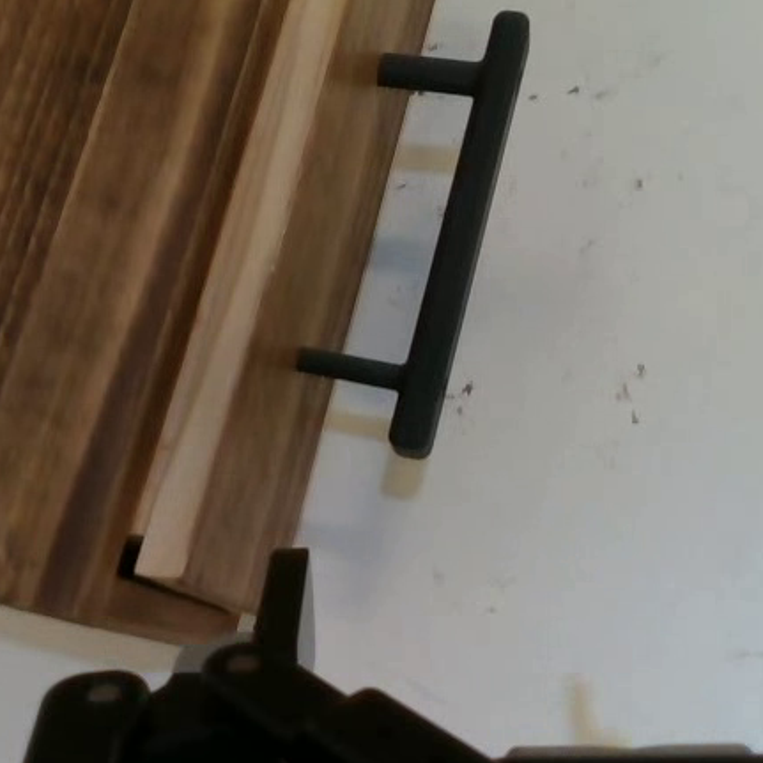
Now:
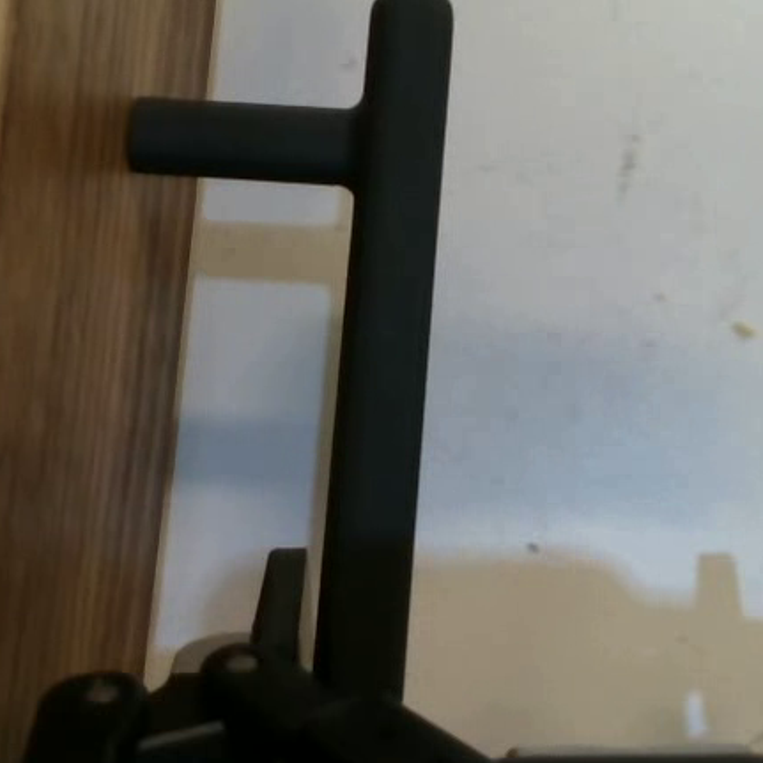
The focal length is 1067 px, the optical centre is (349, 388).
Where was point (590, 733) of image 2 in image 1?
out of view
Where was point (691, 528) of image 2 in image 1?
out of view
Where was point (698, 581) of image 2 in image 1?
out of view
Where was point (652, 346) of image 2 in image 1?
out of view
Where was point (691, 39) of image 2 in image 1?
out of view
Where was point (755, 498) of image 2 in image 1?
out of view
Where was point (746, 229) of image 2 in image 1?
out of view
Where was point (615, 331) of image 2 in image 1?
out of view
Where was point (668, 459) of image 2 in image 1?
out of view
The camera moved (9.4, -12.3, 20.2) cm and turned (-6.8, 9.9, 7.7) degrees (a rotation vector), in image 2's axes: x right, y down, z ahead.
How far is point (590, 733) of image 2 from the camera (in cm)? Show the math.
Same point in image 1: out of view, so can't triangulate
Depth ~ 23.1 cm
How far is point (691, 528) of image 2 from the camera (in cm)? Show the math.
Same point in image 1: out of view, so can't triangulate
Depth ~ 23.7 cm
